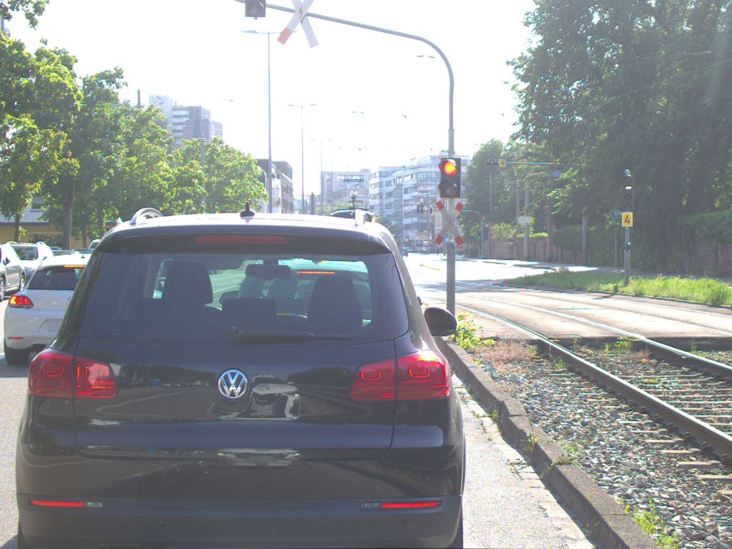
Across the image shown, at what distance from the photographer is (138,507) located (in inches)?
232

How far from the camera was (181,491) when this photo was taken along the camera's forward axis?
18.8 ft

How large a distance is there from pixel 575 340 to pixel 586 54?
4857 centimetres

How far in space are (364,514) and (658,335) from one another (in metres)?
18.6

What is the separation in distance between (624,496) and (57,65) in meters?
44.6

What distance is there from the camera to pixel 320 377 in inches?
227

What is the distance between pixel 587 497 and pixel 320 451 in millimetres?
3711

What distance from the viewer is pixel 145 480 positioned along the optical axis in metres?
5.72

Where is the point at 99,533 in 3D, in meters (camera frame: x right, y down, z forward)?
(-0.98, 0.95, 5.80)

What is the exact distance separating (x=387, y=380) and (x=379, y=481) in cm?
37

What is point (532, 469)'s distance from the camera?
11.0 meters

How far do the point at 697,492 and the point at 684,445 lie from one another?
238 cm

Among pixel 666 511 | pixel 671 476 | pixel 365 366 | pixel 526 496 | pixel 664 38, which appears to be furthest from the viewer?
pixel 664 38

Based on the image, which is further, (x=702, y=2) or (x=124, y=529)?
(x=702, y=2)

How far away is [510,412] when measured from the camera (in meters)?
14.2

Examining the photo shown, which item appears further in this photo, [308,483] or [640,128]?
[640,128]

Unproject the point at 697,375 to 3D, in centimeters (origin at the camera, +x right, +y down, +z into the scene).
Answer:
(397, 120, 1870)

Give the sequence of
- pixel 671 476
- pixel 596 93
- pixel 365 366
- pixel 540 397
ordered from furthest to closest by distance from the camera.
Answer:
pixel 596 93 > pixel 540 397 > pixel 671 476 > pixel 365 366

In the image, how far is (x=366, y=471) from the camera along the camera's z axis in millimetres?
5730

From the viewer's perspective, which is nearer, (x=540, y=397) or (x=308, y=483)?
(x=308, y=483)

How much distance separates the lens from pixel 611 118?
2805 inches

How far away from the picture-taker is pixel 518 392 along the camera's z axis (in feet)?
49.8

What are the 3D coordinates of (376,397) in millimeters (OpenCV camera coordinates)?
(38, 458, 5864)
